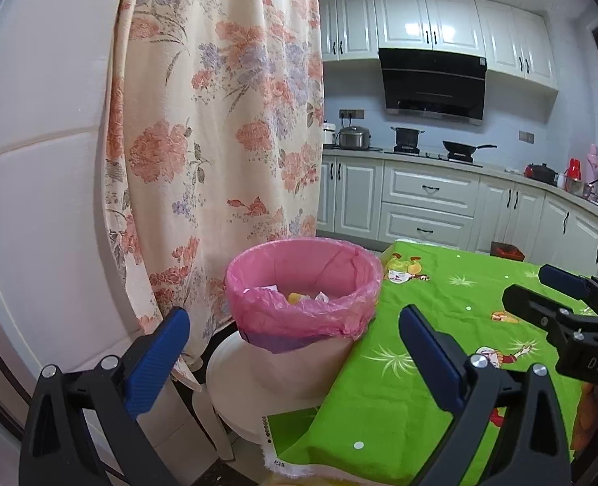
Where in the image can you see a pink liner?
(304, 296)

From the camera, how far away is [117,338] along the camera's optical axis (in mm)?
298

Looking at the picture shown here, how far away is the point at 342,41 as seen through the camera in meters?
1.684

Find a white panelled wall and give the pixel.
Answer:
(36, 172)

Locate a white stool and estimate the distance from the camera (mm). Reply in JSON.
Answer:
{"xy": [234, 387], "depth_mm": 407}

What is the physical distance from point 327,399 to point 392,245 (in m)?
0.514

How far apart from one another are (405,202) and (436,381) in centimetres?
190.2

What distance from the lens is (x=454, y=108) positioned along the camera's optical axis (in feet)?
5.442

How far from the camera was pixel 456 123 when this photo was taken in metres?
1.778

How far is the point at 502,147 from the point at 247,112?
2.330m

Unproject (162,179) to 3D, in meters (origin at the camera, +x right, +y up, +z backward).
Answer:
(-0.199, 0.091, -0.325)

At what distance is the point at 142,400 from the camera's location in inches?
2.53

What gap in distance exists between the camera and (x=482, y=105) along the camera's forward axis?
147.3 centimetres

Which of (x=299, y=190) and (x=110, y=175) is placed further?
(x=299, y=190)

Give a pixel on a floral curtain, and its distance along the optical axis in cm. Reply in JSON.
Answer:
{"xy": [217, 131], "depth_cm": 44.4}

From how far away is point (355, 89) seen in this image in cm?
212.8

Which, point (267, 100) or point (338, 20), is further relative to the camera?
point (338, 20)

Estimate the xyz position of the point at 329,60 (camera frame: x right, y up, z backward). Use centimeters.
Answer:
(27.9, 160.6, -182.5)

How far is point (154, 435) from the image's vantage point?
352mm

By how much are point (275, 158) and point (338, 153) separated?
4.946ft

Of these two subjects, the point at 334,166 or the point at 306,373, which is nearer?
the point at 306,373
